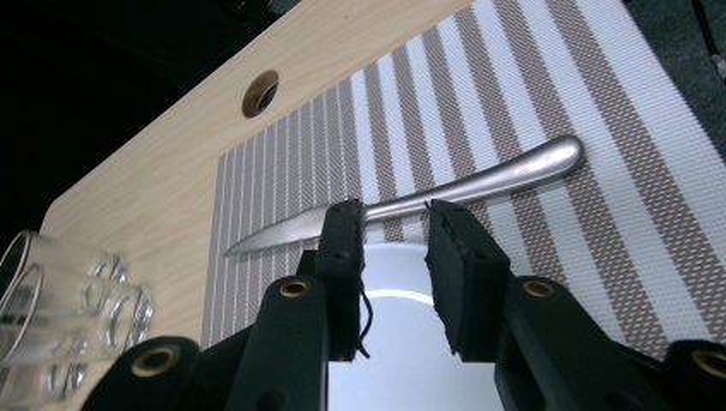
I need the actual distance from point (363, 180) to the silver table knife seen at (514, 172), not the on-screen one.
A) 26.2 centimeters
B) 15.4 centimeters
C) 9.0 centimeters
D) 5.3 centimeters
C)
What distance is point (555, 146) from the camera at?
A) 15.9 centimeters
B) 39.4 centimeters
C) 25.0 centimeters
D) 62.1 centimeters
A)
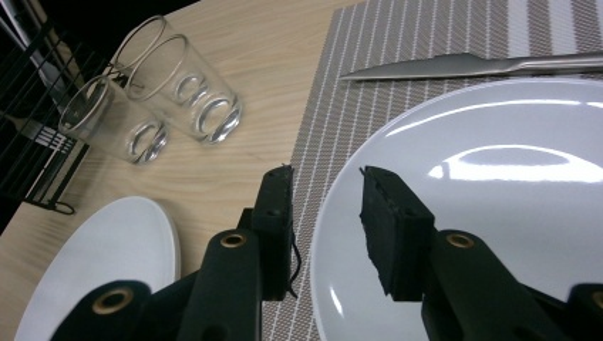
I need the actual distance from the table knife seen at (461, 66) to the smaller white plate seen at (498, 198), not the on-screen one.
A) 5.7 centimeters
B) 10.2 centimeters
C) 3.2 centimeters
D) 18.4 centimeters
B)
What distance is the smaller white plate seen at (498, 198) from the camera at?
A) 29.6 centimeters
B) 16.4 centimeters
B)
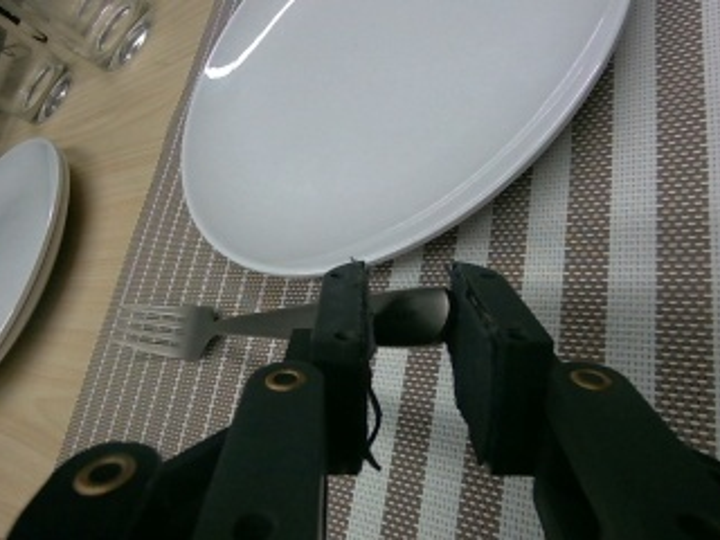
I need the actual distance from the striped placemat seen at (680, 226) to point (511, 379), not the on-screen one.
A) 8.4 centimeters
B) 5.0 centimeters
A)
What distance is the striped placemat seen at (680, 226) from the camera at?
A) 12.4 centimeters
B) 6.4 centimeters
A)
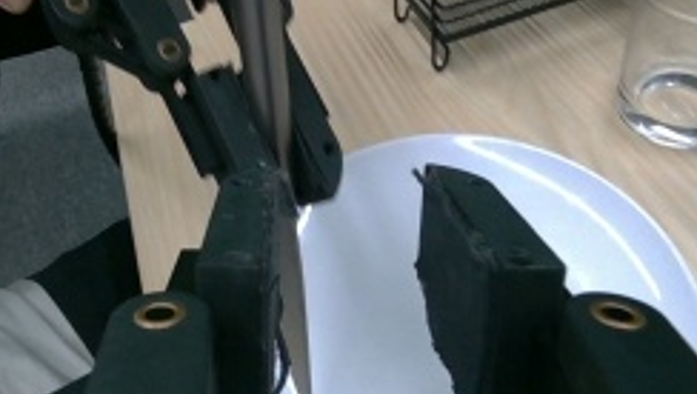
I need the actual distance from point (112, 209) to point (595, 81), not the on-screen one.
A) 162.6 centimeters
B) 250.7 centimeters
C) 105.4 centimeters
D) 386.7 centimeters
C)
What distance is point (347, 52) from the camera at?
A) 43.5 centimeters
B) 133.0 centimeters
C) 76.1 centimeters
A)
